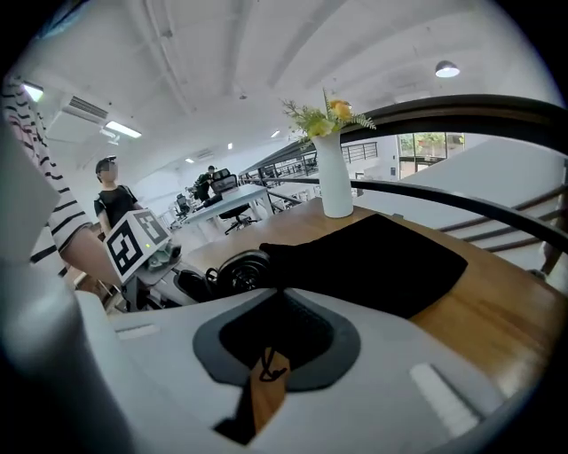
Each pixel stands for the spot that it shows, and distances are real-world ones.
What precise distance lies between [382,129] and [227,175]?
8.555ft

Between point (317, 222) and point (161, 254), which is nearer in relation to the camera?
point (161, 254)

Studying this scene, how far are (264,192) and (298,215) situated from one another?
0.864m

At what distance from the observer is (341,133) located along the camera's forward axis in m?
0.415

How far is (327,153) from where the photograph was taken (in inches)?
12.84

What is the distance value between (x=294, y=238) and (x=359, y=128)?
1.328 ft

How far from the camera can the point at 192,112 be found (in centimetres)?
279.4

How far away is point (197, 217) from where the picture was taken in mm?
1112

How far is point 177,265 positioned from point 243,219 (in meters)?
2.525

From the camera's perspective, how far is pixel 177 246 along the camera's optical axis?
0.180 meters

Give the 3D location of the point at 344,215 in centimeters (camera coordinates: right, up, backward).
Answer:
(18.9, 2.3, -37.8)

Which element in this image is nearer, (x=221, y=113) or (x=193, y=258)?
(x=193, y=258)

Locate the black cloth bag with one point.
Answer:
[373,257]

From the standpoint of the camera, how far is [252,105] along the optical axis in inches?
127.41

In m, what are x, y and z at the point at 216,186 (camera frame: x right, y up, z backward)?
(-1.242, 0.700, -2.412)

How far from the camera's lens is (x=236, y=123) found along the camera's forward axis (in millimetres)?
3461

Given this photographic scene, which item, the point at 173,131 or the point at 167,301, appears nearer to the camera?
the point at 167,301

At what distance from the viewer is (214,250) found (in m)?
0.433
